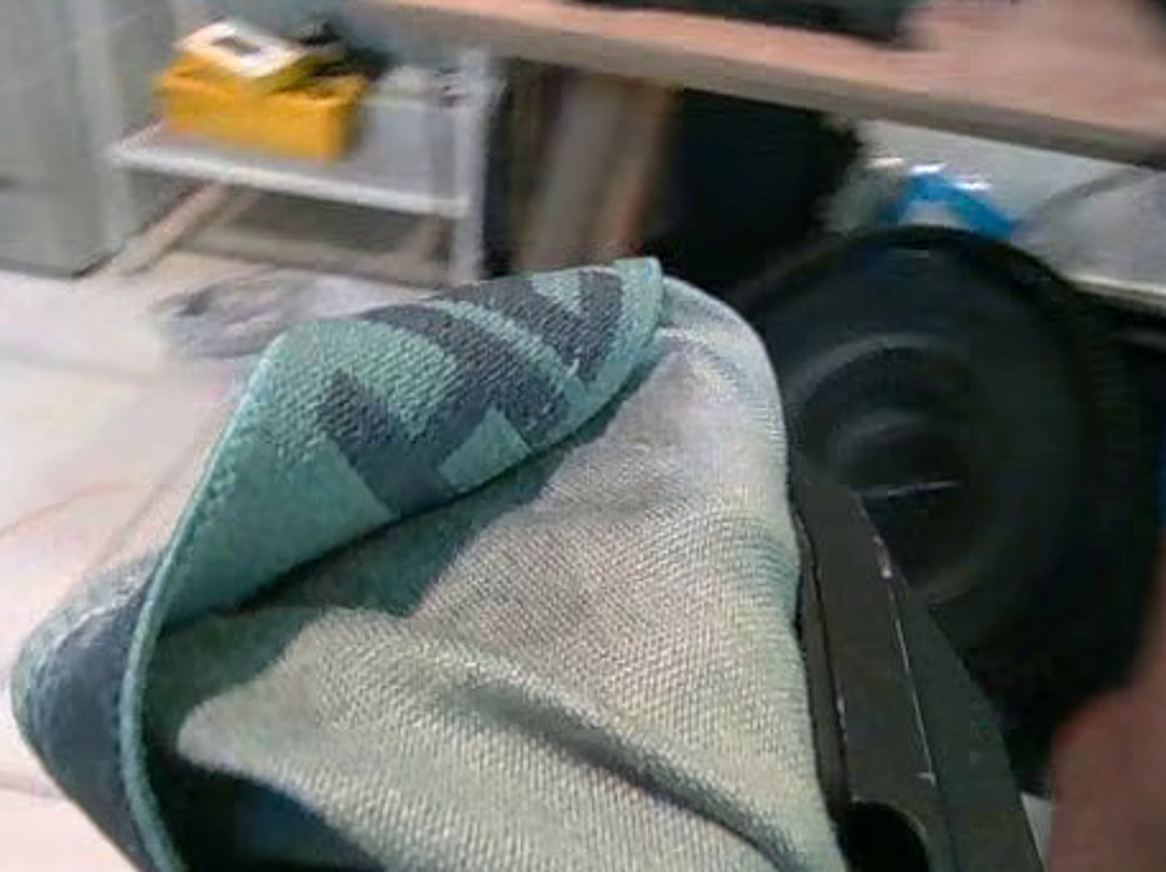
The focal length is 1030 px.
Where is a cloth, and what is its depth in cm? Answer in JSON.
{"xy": [452, 648], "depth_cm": 6.6}
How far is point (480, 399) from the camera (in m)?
0.08
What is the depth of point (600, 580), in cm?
7.2
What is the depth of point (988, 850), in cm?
6.4
